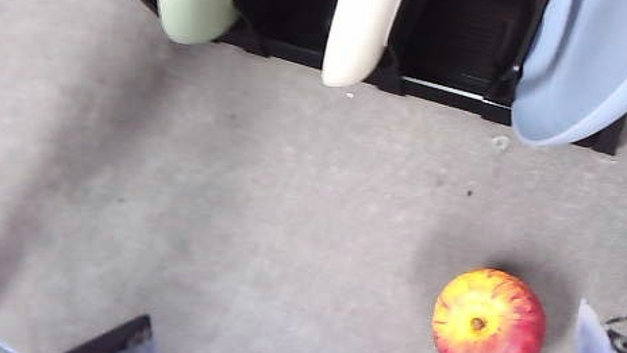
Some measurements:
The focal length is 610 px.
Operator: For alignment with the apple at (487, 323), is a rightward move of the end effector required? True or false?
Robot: true
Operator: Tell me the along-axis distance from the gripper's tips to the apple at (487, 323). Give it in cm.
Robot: 20.6
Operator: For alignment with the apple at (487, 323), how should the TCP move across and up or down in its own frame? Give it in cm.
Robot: right by 7.0, then down by 12.3
